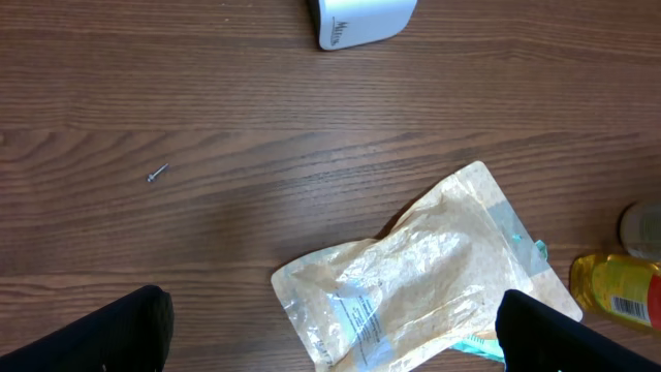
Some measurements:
<question>Reading the image line by line, starting at the top like a page of text, which of the white barcode scanner at 354,22 or the yellow bottle at 614,280 comes later?</question>
<answer>the yellow bottle</answer>
<question>Seen by the camera, which item is not farther right, the yellow bottle at 614,280 or the white barcode scanner at 354,22?</question>
<answer>the white barcode scanner</answer>
<question>If a card slides sideways across the lens and the yellow bottle at 614,280 is still visible after the pale pouch at 386,299 is hidden, which side did the card come from, right or left?</question>
<answer>left</answer>
